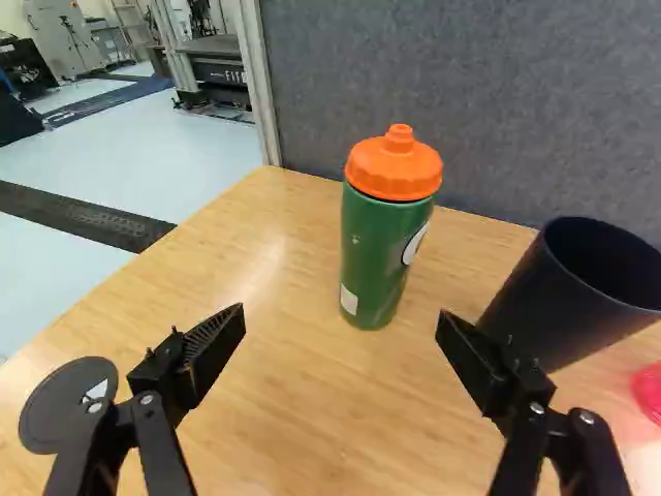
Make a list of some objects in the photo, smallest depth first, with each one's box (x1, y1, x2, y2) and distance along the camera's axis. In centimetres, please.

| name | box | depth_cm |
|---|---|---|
| black cup | [476, 217, 661, 372] | 14.6 |
| green bottle | [340, 124, 442, 329] | 16.0 |
| black floor cable cover | [0, 181, 176, 253] | 147.4 |

